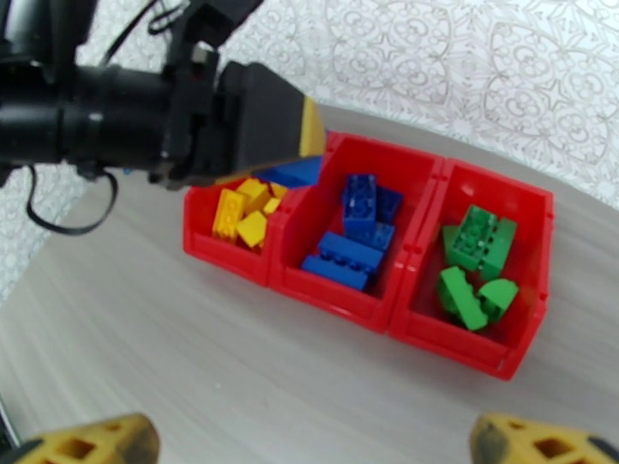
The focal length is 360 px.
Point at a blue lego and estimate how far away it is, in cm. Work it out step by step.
Pixel: (351, 278)
Endpoints: (304, 261), (367, 283)
Apparent span = √((367 - 304)² + (283 - 261)²) = 67 px
Actual span ≈ 6.4 cm
Distance from the camera = focal length · actual span / apparent span = 360 · 6.4 / 67 = 34.4 cm
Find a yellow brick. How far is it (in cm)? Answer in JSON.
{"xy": [253, 189], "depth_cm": 41.2}
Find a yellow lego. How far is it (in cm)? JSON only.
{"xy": [231, 201], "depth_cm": 39.4}
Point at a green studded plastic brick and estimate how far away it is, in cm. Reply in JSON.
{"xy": [496, 294], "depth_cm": 29.5}
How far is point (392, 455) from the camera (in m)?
0.268
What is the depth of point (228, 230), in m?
0.400
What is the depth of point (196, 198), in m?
0.371
